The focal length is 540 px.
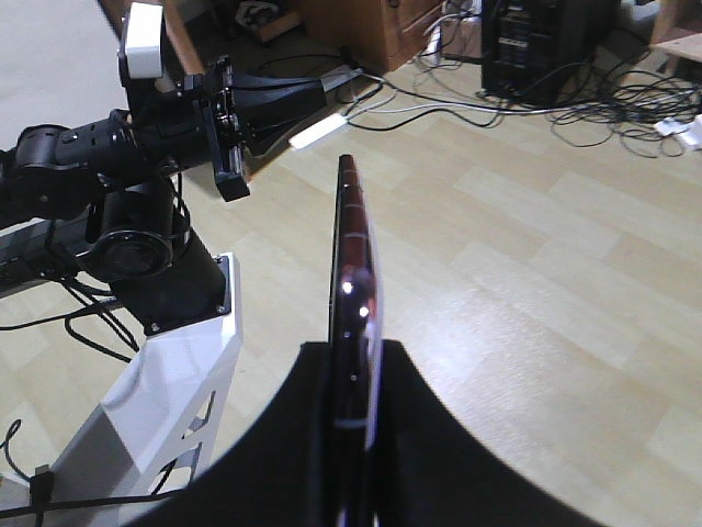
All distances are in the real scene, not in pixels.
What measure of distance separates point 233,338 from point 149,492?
0.524 ft

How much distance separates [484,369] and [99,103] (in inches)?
54.12

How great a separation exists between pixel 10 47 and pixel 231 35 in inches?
46.72

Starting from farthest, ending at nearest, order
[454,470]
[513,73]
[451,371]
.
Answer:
[513,73], [451,371], [454,470]

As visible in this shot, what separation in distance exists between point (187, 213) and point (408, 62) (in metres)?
1.85

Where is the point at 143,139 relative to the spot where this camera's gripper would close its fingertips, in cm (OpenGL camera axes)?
(-15.8, 11.1, -28.8)

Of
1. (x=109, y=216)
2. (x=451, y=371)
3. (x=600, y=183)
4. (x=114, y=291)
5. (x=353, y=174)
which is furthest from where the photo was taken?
(x=600, y=183)

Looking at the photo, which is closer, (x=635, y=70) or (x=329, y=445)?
(x=329, y=445)

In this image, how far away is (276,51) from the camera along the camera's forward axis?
238.5 centimetres

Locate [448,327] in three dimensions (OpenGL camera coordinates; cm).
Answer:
(23.7, -20.1, -137.0)

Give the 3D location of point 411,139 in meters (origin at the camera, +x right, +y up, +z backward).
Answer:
(0.198, 0.371, -1.860)

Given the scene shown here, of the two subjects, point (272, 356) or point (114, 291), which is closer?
point (114, 291)

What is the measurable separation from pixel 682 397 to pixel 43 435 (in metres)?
1.50

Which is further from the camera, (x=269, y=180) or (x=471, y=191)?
(x=269, y=180)

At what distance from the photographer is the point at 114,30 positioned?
1614 mm

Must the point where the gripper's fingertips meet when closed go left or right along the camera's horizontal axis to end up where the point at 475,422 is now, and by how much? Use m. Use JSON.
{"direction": "right", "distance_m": 0.268}

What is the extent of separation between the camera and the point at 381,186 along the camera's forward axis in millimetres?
1742

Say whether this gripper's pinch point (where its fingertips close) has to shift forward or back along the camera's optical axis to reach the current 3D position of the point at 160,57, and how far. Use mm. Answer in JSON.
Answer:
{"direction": "forward", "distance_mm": 250}

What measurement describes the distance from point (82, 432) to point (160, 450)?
92mm

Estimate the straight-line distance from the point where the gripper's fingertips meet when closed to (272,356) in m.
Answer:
1.33

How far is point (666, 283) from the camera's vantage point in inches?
52.83

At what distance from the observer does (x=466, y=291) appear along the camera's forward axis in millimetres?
1429

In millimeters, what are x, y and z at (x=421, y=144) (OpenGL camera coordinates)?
(229, 351, -1834)

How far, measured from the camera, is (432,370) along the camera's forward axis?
4.271 ft

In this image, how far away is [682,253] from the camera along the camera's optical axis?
54.73 inches

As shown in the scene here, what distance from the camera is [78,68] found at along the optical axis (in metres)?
1.59

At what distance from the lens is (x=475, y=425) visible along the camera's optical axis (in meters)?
1.20
